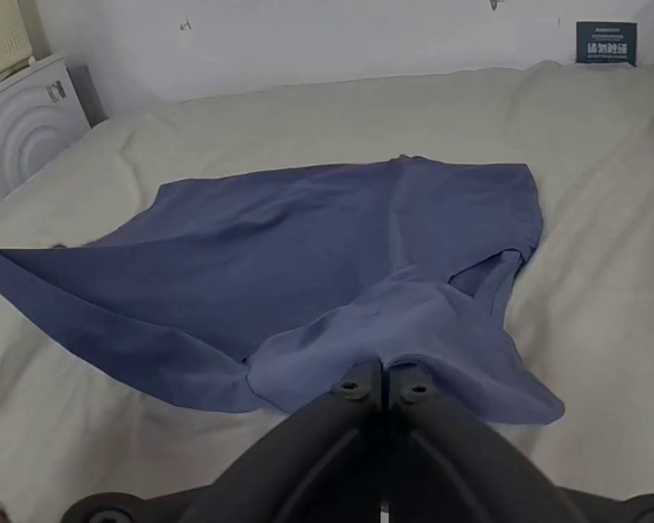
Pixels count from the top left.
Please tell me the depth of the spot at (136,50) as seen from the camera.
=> 49.6 inches
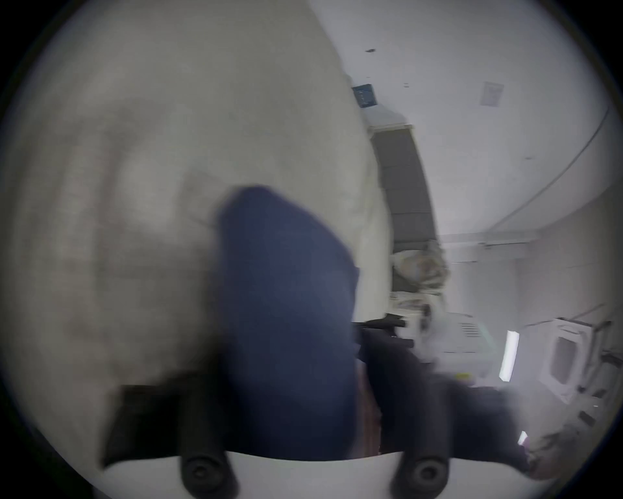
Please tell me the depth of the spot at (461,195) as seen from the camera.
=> 67.5 inches
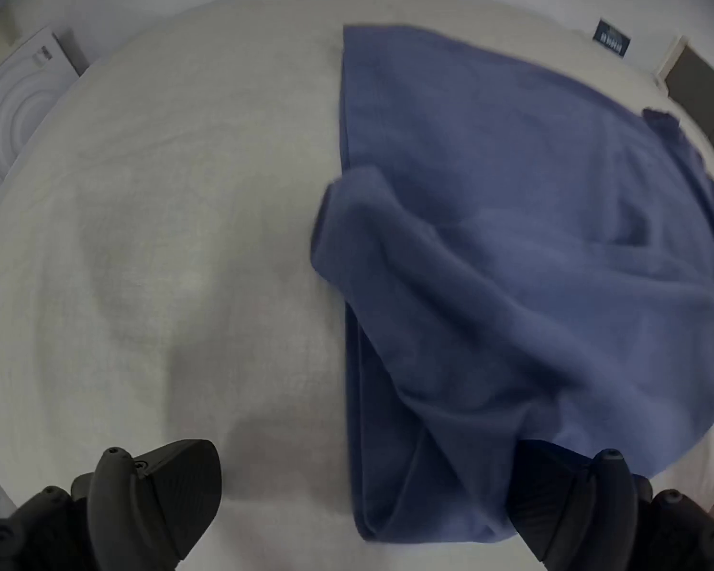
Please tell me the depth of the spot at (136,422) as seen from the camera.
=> 3.6 inches
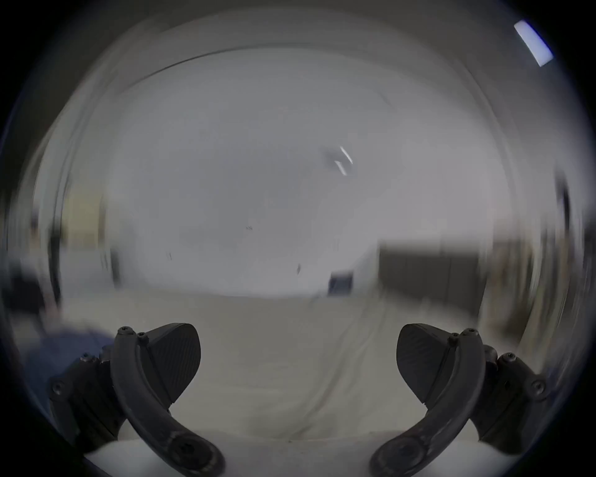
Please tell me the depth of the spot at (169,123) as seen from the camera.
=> 46.4 inches
